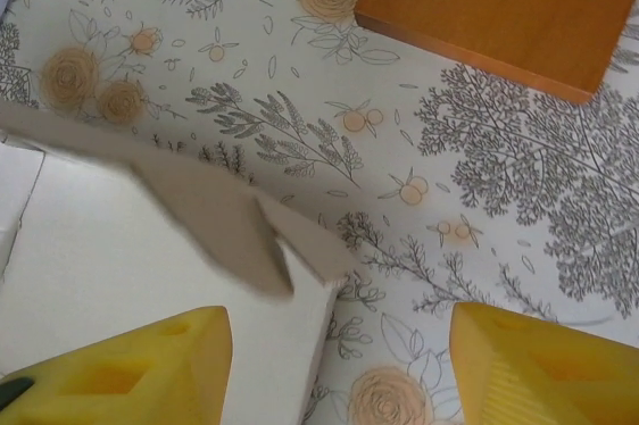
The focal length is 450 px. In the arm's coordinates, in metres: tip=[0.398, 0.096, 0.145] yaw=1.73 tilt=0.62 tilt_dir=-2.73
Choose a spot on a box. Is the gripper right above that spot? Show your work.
Box: at (102, 265)
Where the gripper would land: (384, 269)
Offset right in the picture: about -0.159 m
Offset up in the picture: about 0.001 m
Picture right, in the arm's axes = (cos(yaw), sin(yaw)) = (cos(1.73), sin(1.73)) = (-0.159, 0.987)
Picture up, in the arm's axes = (-sin(yaw), cos(yaw)) = (-0.987, -0.159)
Move = offset right * picture right + offset up * picture up = -0.159 * (-0.159, 0.987) + 0.001 * (-0.987, -0.159) = (0.024, -0.157) m
Target = tip + move = (0.398, 0.096) + (0.024, -0.157) = (0.422, -0.061) m
Length of the move = sqrt(0.024^2 + (-0.157)^2) = 0.159 m
Lined up (within 0.02 m)? 0.159 >= 0.02, so no
